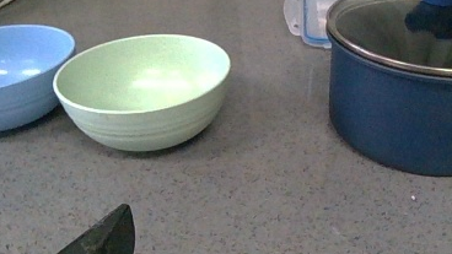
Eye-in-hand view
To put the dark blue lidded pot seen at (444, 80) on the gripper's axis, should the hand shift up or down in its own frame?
down
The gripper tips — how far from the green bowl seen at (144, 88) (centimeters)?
36.4 centimeters
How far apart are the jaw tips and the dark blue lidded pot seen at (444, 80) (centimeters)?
22.8 centimeters
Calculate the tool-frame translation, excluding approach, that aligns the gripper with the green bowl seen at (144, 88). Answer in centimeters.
left 13.5 centimeters / down 13.3 centimeters
